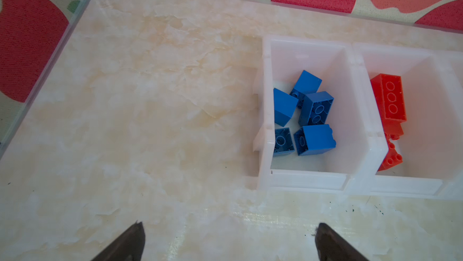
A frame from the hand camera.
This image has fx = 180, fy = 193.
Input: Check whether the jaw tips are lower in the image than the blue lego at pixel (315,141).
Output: Yes
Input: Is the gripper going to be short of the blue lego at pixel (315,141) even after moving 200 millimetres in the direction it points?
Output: No
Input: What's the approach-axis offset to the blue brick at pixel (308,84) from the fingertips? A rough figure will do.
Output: 205 millimetres
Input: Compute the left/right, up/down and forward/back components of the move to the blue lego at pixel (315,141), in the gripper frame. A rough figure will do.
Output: 116 millimetres to the right, then 31 millimetres down, then 141 millimetres forward
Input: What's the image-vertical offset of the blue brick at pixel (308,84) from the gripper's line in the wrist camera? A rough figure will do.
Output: 25 millimetres up
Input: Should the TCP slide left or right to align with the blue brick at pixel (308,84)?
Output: Right
